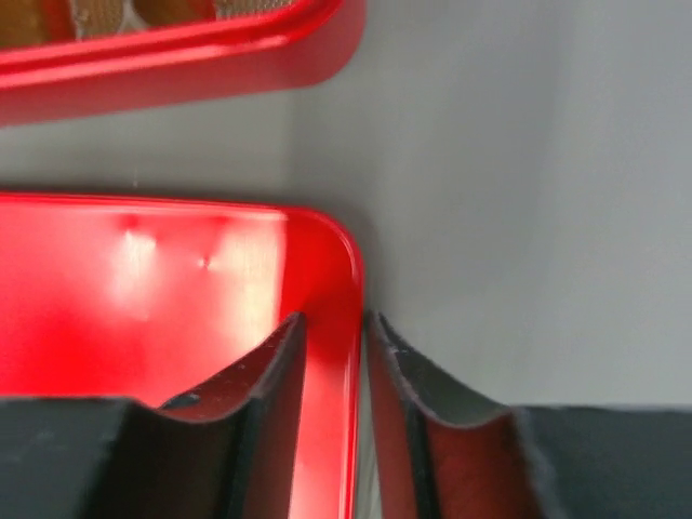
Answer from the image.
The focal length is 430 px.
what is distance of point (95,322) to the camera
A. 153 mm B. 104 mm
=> A
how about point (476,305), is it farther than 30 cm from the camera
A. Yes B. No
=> B
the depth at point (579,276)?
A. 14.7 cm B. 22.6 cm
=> A
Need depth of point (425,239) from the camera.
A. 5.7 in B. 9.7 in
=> A
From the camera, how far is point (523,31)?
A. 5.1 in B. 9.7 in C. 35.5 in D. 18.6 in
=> A
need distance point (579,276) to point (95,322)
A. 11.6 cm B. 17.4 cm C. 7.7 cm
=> B
